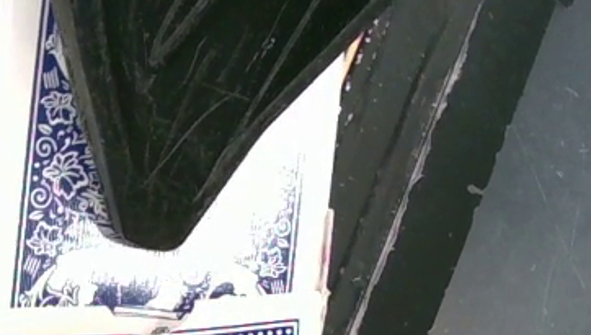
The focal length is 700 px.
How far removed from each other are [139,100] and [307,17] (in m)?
0.026

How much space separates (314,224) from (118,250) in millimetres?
38

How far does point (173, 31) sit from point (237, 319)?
52 mm

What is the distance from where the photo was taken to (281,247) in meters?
0.131

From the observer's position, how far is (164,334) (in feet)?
0.385

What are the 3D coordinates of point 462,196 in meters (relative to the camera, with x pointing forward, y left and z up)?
(0.466, -0.104, -0.020)

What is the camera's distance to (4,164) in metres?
0.112

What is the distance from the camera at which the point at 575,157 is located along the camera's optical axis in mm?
502

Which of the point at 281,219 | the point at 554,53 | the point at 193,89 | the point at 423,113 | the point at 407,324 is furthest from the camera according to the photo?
the point at 554,53

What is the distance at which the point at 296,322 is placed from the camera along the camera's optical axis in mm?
127

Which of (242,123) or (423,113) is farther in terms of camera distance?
(423,113)

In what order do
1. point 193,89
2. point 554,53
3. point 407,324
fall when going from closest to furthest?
point 193,89 → point 407,324 → point 554,53

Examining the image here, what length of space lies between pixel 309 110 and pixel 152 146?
0.040 metres

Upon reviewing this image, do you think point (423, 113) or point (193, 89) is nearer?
point (193, 89)

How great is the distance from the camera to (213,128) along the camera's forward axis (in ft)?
0.345

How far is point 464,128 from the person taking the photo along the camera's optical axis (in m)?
0.474

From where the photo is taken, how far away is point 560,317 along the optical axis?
47.9 cm

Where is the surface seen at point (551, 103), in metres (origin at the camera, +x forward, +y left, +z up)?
(0.501, -0.166, 0.040)

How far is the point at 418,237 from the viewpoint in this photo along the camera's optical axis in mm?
450

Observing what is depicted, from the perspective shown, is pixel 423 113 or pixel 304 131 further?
pixel 423 113

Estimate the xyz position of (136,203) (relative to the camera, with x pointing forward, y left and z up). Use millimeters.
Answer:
(107, 25, -6)

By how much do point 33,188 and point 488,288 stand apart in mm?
394
